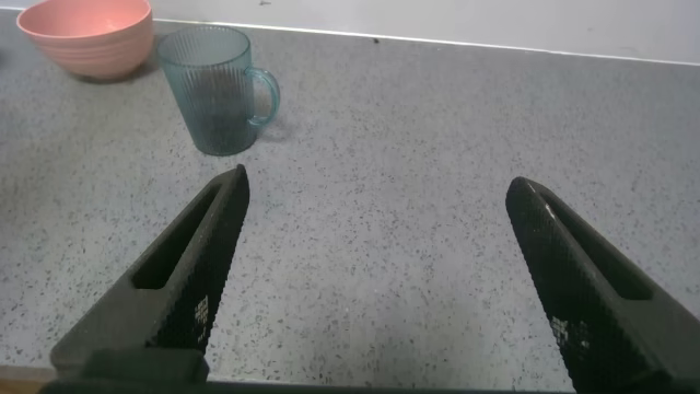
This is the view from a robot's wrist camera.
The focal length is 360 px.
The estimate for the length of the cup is 133 mm.
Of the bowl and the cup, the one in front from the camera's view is the cup.
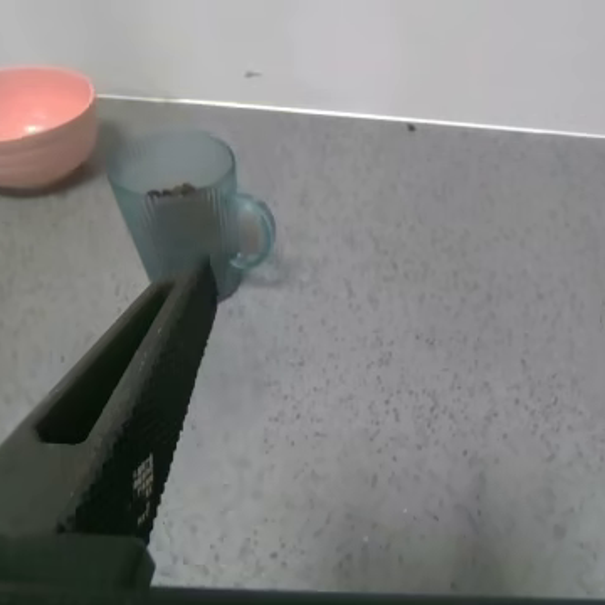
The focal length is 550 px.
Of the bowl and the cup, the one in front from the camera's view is the cup.
